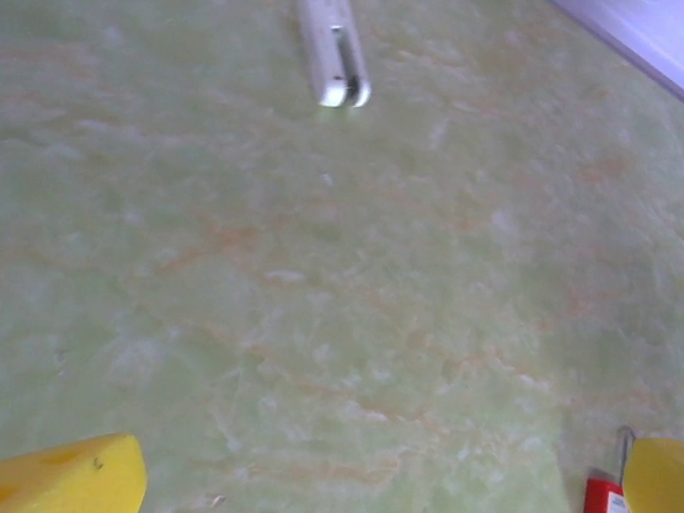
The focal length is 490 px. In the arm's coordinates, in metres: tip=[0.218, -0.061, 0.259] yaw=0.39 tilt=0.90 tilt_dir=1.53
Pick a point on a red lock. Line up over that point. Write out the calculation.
Red lock: pixel (605, 511)
Going straight down, the gripper lands at: (204, 421)
Gap right in the picture ≈ 0.337 m
Gap up in the picture ≈ -0.070 m
Picture right, in the arm's axes = (cos(yaw), sin(yaw)) = (cos(0.39), sin(0.39)) = (0.925, 0.380)
Picture up, in the arm's axes = (-sin(yaw), cos(yaw)) = (-0.380, 0.925)
Move = gap right × picture right + gap up × picture up = 0.337 × (0.925, 0.380) + (-0.070) × (-0.380, 0.925) = (0.338, 0.063) m
New position = tip + move = (0.218, -0.061) + (0.338, 0.063) = (0.556, 0.002) m
Distance to move = √(0.338² + 0.063²) = 0.344 m
Lined up already (within 0.02 m)? 0.344 ≥ 0.02, so no
